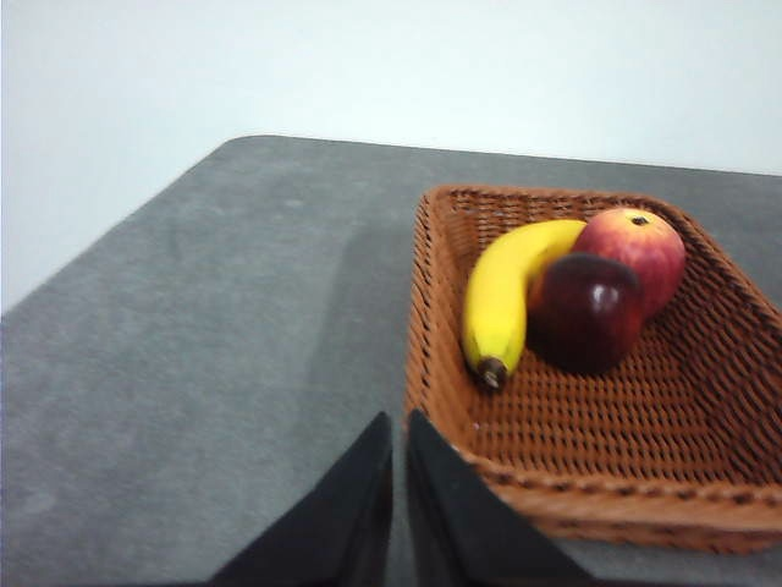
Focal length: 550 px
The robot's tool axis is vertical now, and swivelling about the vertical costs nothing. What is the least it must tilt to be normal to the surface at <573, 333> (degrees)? 84
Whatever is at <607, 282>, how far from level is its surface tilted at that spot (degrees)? 28
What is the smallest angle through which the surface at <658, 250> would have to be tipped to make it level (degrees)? 39
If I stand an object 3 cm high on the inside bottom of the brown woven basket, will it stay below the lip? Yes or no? yes
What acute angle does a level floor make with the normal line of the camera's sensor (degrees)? 32
